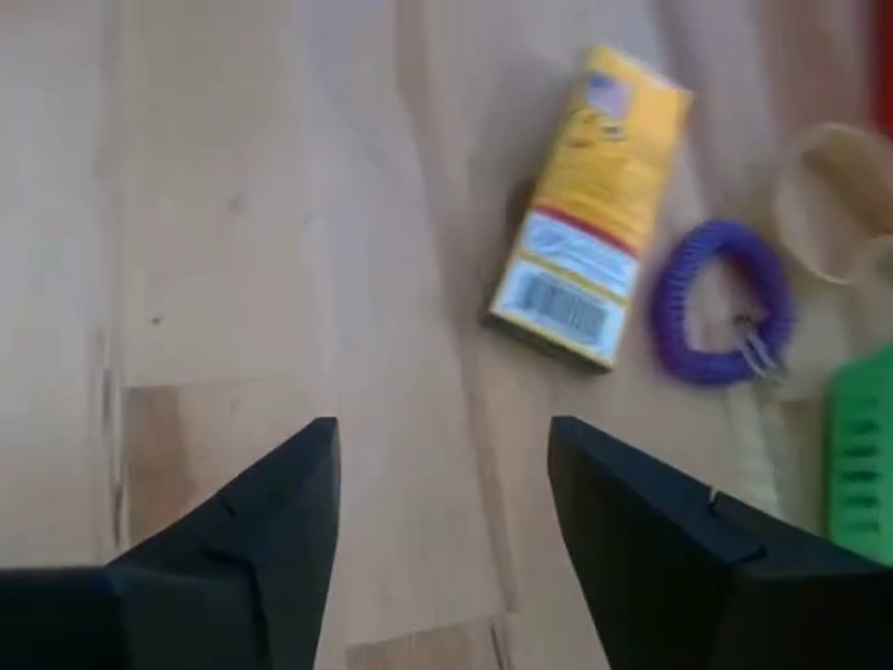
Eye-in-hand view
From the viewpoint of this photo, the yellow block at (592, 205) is 0.166 m away.
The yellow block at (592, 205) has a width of 0.036 m.
